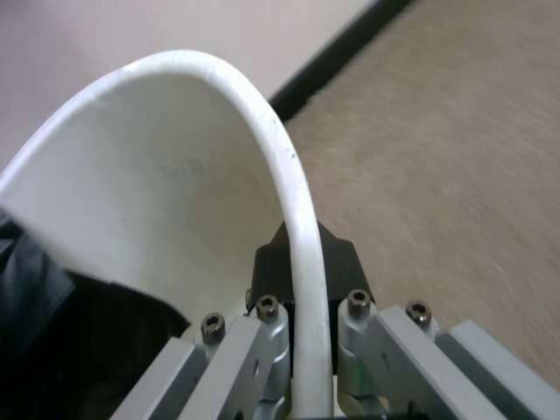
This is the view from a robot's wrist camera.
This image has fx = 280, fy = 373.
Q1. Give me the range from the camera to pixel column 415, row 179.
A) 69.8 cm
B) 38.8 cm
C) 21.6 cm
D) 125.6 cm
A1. B)

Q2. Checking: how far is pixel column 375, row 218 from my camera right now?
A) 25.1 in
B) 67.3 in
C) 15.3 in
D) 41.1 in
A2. C)

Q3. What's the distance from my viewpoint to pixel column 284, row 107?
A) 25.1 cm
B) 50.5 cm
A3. B)

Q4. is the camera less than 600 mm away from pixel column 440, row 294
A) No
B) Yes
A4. B)

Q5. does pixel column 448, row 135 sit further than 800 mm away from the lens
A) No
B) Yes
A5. A)

